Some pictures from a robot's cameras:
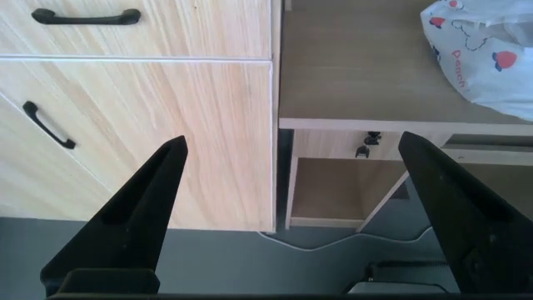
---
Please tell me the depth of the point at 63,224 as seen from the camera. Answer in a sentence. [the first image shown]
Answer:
Measured from the camera, the point at 63,224 is 111 centimetres away.
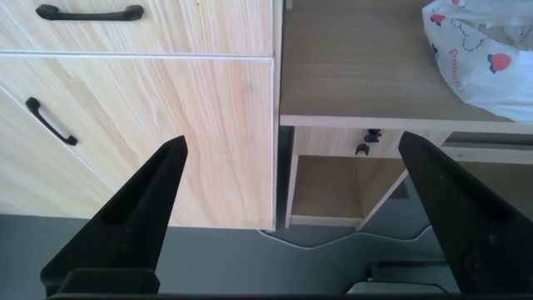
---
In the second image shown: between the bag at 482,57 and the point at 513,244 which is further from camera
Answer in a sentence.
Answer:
Out of the bag at 482,57 and the point at 513,244, the one further from the camera is the bag at 482,57.
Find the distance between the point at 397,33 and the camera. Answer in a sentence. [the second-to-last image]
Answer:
The estimated depth of the point at 397,33 from the camera is 59 centimetres.
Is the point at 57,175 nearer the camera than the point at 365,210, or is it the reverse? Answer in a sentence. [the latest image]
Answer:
Comparing how far the point at 57,175 and the point at 365,210 are from the camera, the nearer is the point at 57,175.
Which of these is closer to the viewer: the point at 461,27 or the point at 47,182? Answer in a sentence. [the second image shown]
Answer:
Between the point at 461,27 and the point at 47,182, the one that comes first in depth is the point at 461,27.
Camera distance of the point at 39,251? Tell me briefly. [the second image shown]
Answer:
The point at 39,251 is at a depth of 106 centimetres.
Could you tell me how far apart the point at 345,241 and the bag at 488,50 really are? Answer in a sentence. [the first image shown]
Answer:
Measured point to point, the point at 345,241 and the bag at 488,50 are 80 centimetres apart.
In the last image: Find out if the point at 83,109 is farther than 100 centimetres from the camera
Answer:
no
